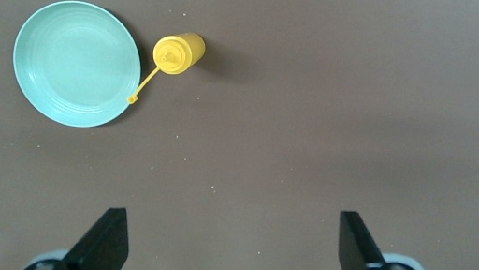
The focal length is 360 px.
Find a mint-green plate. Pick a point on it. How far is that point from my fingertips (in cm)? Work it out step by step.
Where the fingertips would meet: pixel (236, 219), depth ≈ 16.4 cm
Mint-green plate: pixel (76, 56), depth ≈ 57.9 cm
Forward = object depth − fingertip depth = 57.9 − 16.4 = 41.5 cm
Right of the fingertips ≈ -28.5 cm
Down from the fingertips ≈ -10.8 cm
Straight-line distance = √(forward² + right² + down²) = √(41.5² + (-28.5)² + (-10.8)²) = 51.5 cm
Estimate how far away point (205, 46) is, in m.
0.582
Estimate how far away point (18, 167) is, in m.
0.619
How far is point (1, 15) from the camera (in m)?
0.571
